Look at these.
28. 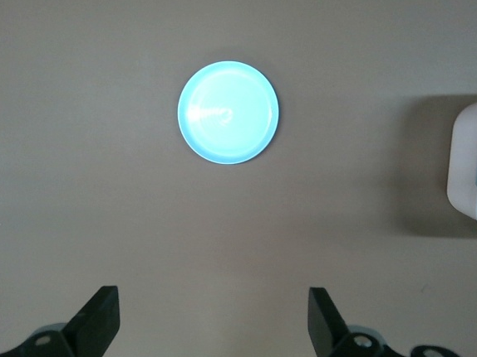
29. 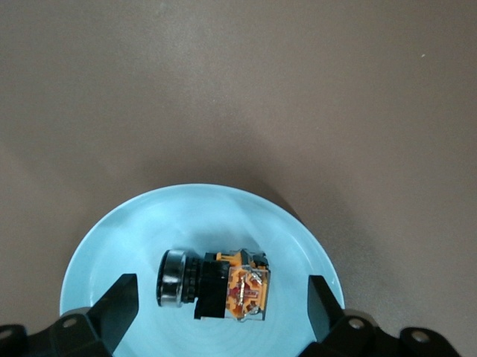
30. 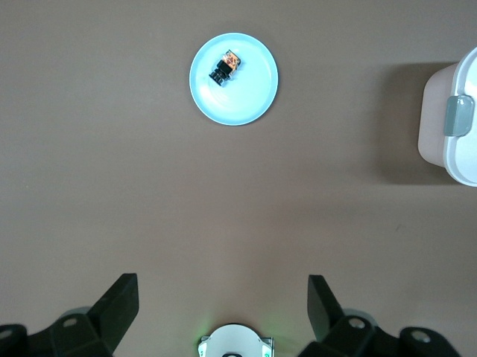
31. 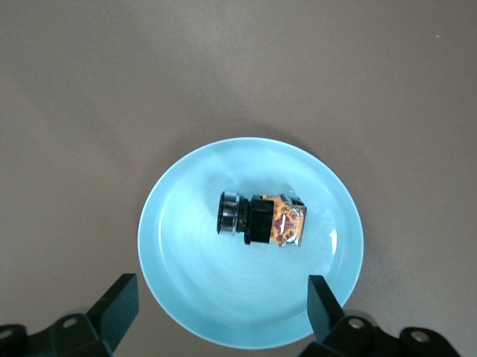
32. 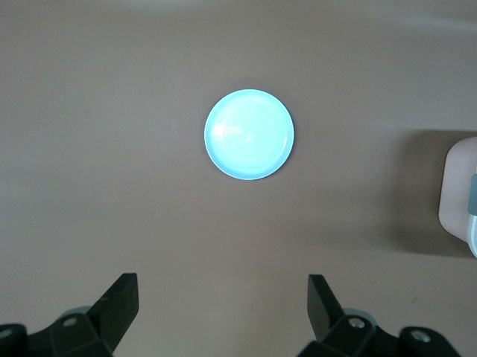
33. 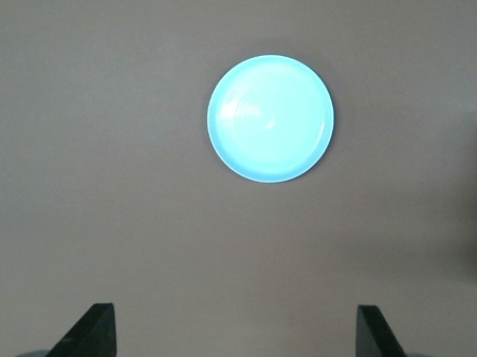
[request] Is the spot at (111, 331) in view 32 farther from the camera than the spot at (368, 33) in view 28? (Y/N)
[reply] N
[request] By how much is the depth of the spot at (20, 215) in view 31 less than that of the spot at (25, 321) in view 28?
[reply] 44.0 centimetres
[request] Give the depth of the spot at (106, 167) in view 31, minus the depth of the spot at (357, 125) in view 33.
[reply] -34.6 centimetres
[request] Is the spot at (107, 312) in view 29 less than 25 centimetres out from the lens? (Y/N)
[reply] Y
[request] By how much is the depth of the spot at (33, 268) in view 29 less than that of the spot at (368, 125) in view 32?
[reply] 38.6 centimetres
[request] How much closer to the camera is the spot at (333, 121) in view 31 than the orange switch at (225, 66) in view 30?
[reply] 35.0 centimetres
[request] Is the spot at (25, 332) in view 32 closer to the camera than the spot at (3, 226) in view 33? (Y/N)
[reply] Y
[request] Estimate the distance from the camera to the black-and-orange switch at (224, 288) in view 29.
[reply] 17.2 centimetres
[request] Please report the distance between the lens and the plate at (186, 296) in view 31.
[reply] 26.3 centimetres
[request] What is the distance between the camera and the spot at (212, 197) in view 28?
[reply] 63.1 centimetres
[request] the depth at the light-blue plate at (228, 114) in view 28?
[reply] 60.3 centimetres
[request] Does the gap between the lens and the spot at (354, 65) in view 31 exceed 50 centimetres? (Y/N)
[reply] N
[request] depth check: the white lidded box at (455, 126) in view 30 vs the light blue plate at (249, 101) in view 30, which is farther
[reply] the light blue plate
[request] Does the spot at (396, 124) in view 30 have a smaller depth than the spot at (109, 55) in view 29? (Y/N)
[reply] N
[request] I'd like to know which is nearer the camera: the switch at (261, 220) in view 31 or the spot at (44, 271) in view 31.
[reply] the switch at (261, 220) in view 31
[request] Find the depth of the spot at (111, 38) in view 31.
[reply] 23.3 centimetres
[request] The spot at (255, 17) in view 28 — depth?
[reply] 58.5 centimetres
